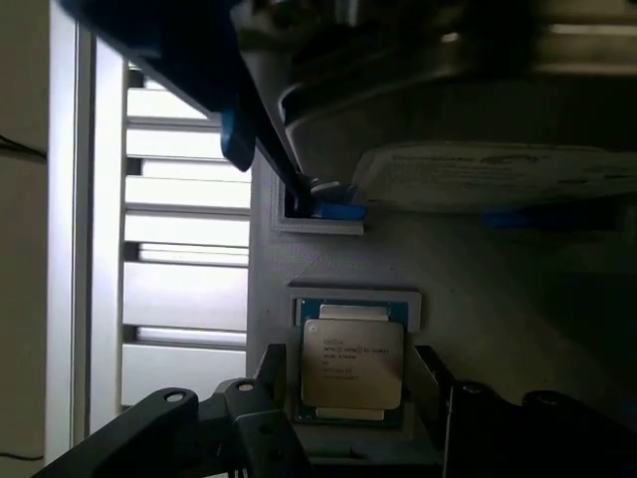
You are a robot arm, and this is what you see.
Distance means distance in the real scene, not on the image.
What distance separates the spot at (52, 22) from the spot at (247, 438)?
7.8 in
What's the distance from my viewpoint to the spot at (157, 100)?
7.0 in
Is the spot at (74, 216) nearer to the camera than the spot at (441, 372), or the other way round?
the spot at (441, 372)
What distance is there between the spot at (157, 100) and the spot at (168, 233)?
2.4 in
The spot at (377, 265) is how far from the spot at (441, 372)?
2.3 in
distance camera the spot at (247, 438)
3.1 in
